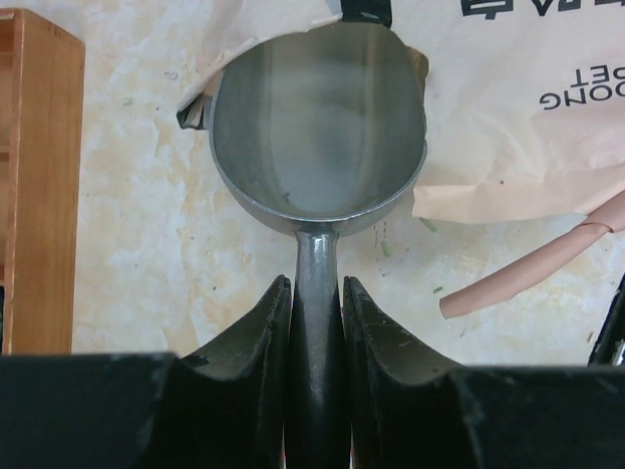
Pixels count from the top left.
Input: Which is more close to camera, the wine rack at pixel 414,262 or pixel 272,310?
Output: Not in frame
